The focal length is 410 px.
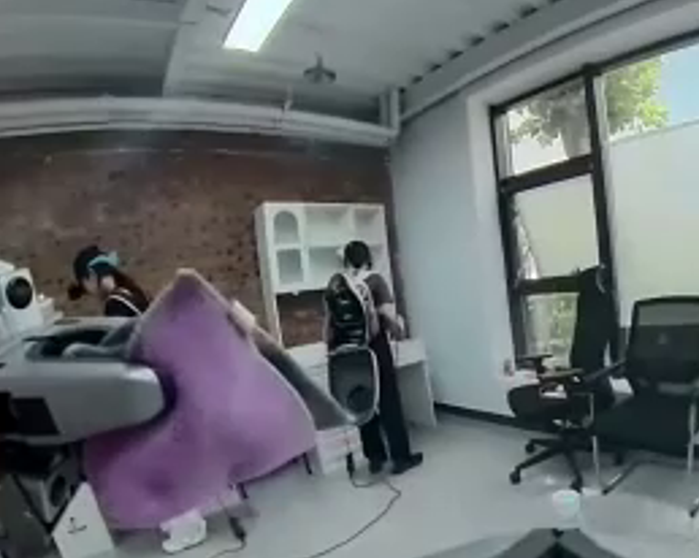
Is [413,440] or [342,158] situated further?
[342,158]

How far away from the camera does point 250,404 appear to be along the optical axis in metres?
0.215

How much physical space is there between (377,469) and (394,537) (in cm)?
90.6

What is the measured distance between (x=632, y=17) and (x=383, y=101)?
2340 millimetres

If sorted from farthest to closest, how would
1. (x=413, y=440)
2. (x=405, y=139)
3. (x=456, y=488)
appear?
(x=405, y=139), (x=413, y=440), (x=456, y=488)

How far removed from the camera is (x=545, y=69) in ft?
8.398

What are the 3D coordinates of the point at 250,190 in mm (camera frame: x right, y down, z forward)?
(-813, -701, 3602)

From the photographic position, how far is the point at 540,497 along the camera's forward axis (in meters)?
1.796

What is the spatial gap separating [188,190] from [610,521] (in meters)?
3.571

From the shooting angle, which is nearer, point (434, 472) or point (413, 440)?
point (434, 472)

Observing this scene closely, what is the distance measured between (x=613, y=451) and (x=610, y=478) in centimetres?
31.7

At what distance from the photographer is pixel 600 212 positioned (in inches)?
93.36

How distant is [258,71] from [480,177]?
1929 mm

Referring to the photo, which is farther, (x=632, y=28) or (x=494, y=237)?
(x=494, y=237)

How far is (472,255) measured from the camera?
3.200 meters

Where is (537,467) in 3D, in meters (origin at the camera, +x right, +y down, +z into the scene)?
(1.054, 1.157, 2.131)

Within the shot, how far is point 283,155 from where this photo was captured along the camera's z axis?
12.231ft

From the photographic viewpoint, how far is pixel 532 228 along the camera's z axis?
3.002 m

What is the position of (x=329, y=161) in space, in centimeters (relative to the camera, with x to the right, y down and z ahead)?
(-21.3, -104.8, 389.6)

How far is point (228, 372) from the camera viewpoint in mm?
207

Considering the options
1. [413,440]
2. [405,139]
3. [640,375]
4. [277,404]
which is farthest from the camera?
[405,139]

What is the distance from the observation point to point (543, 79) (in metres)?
2.711

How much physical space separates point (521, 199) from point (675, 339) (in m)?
1.860
